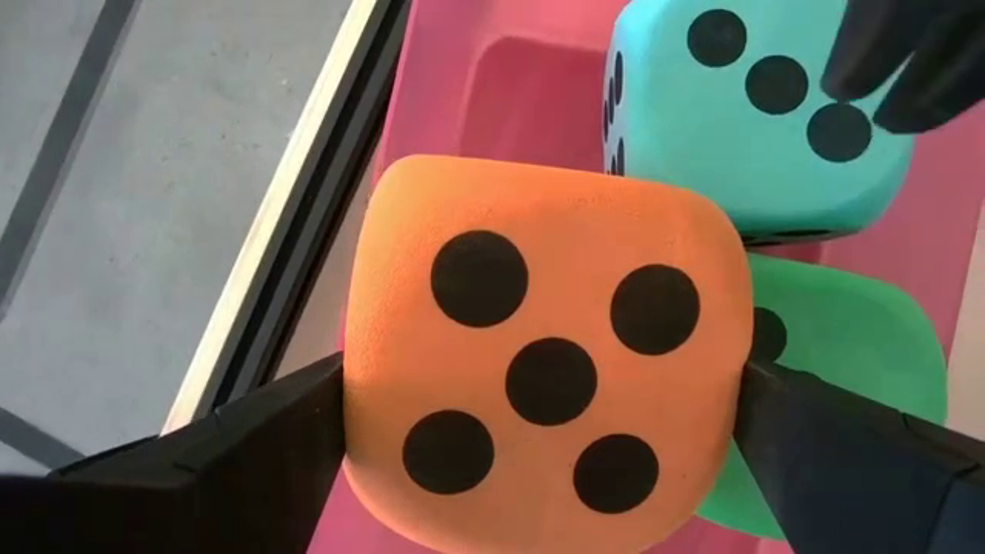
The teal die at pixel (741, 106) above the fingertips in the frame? Yes
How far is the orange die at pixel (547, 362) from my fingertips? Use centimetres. About 1.9 centimetres
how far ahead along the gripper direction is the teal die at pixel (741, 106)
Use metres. About 0.024 metres
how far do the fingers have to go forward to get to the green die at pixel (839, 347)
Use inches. About 0.2 inches
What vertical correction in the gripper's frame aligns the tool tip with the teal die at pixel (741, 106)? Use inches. 2.1 inches up
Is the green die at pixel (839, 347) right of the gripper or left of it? Right
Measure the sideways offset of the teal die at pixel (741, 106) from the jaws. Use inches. 1.8 inches right
